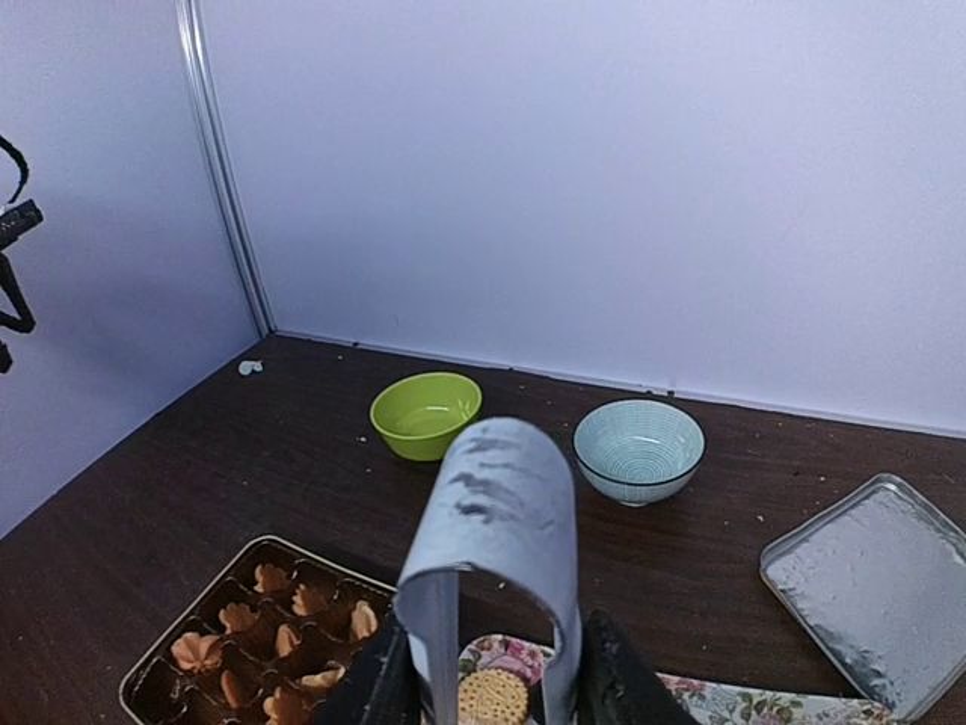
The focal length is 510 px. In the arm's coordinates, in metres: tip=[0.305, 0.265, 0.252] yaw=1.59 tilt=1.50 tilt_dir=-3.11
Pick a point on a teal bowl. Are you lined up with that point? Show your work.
Teal bowl: pixel (639, 449)
Going straight down, the gripper lands at: (499, 633)
Gap right in the image ≈ 0.101 m
Gap up in the image ≈ 0.301 m
Image right, in the arm's axes = (cos(yaw), sin(yaw)) = (cos(1.59), sin(1.59)) = (-0.019, 1.000)
Image up, in the arm's axes = (-sin(yaw), cos(yaw)) = (-1.000, -0.019)
Move = gap right × image right + gap up × image up = 0.101 × (-0.019, 1.000) + 0.301 × (-1.000, -0.019) = (-0.303, 0.095) m
Goal = tip + move = (0.305, 0.265) + (-0.303, 0.095) = (0.002, 0.360) m
Length of the move = √((-0.303)² + 0.095²) = 0.318 m
Lined up (within 0.02 m)? 0.318 ≥ 0.02, so no
